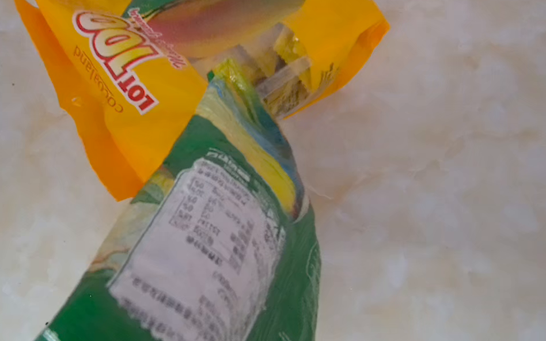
Between the green packet located at (220, 243) and the yellow mango packet located at (208, 16), the lens is nearest to the green packet.
